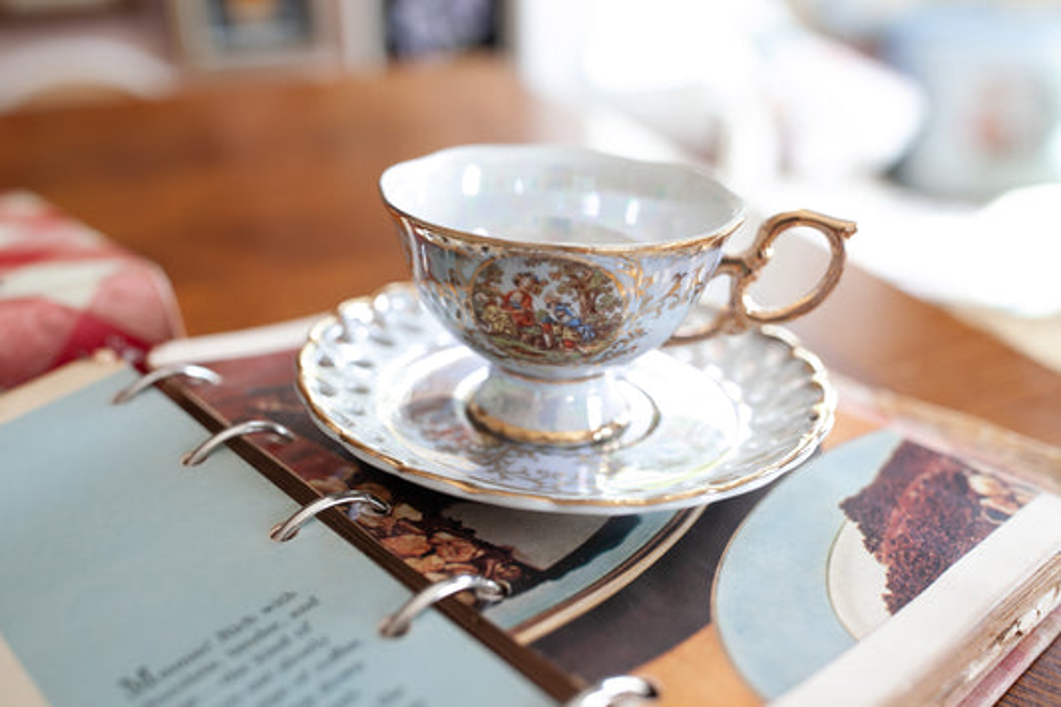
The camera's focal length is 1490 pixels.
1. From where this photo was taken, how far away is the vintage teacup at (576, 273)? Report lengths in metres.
0.355 m from the camera.
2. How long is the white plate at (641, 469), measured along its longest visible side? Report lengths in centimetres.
It comes to about 13.8 cm.
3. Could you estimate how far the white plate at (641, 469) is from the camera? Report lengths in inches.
14.6 in from the camera.
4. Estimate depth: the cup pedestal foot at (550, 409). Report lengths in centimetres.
38.7 cm from the camera.
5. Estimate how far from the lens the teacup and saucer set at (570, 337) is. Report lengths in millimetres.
About 367 mm from the camera.
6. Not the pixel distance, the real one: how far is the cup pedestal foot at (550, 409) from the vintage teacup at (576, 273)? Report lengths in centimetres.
4.6 cm or so.
